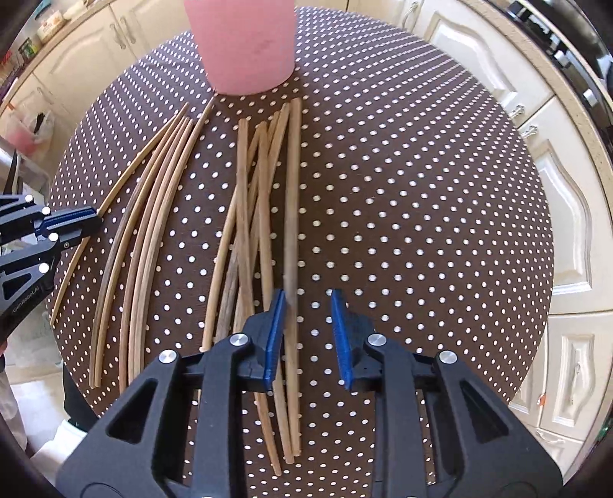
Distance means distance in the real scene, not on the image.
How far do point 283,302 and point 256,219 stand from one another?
0.193 feet

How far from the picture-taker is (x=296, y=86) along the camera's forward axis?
0.557ft

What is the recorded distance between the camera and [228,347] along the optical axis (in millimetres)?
71

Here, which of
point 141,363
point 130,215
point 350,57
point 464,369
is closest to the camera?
point 464,369

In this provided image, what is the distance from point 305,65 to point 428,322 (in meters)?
0.235

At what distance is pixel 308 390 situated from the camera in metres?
0.125

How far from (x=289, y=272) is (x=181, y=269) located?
71 millimetres

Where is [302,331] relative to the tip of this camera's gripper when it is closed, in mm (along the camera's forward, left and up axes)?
(4, 4, -20)

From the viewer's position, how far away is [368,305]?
0.138 metres

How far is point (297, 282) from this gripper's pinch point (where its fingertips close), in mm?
15

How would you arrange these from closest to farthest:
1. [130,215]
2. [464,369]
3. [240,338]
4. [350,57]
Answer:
[464,369] → [240,338] → [130,215] → [350,57]

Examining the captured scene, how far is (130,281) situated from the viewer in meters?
0.128

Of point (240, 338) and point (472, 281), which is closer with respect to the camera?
point (240, 338)

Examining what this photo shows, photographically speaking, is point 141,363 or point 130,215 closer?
point 141,363

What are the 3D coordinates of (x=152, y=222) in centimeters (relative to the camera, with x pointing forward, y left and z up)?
(13.8, 10.8, 1.0)

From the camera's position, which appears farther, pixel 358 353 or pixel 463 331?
pixel 463 331

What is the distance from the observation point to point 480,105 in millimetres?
184

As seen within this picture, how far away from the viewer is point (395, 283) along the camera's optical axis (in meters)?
0.141

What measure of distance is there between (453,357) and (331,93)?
194mm

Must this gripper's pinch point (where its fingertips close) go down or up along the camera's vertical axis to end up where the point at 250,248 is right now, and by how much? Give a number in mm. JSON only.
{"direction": "up", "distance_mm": 29}

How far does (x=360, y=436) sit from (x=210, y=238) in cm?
17.1

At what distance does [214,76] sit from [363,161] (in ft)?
0.455

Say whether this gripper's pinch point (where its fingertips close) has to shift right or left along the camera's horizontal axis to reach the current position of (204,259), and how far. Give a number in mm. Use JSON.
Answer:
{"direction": "left", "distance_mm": 65}

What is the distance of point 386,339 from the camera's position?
7.6cm

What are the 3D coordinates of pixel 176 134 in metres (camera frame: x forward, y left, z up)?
(0.155, 0.105, 0.081)

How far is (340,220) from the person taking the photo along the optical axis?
5.80 inches

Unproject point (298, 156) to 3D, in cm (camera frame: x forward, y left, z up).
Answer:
(15.4, 0.6, 5.4)
